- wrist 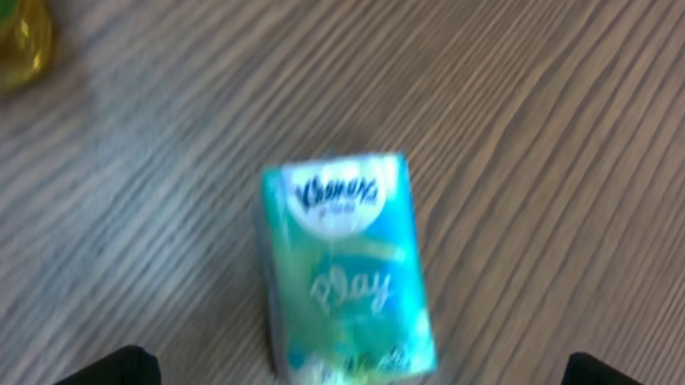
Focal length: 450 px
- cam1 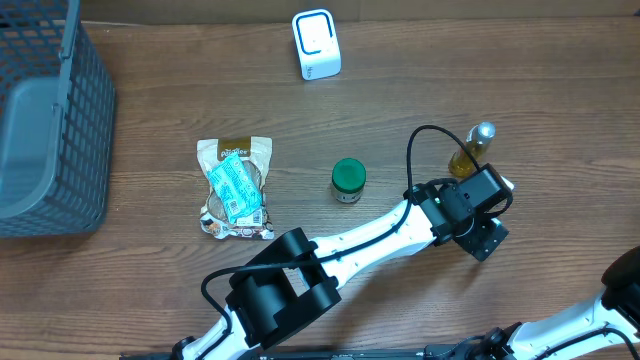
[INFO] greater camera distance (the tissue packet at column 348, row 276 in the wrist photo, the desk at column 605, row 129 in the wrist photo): the desk
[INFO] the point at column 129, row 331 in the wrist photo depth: 146 millimeters
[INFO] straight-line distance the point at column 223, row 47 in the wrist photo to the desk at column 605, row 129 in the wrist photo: 171 millimeters
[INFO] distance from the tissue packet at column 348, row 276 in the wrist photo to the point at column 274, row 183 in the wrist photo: 35 millimeters
